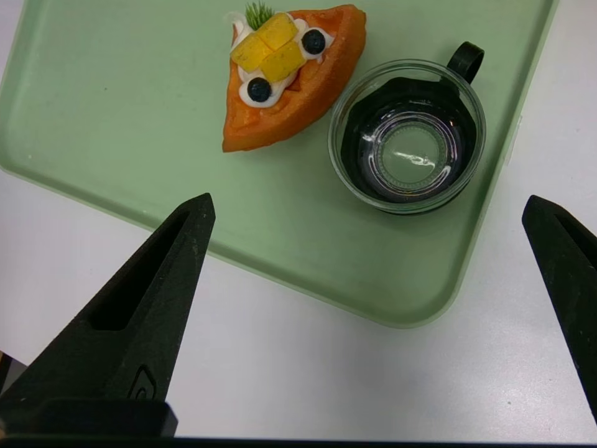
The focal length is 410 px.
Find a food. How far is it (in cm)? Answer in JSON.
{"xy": [294, 55], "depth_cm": 21.7}
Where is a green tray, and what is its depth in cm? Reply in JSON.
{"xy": [106, 125], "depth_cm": 30.8}
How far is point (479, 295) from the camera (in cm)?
23.5
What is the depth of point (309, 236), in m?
0.262
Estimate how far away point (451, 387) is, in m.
0.236
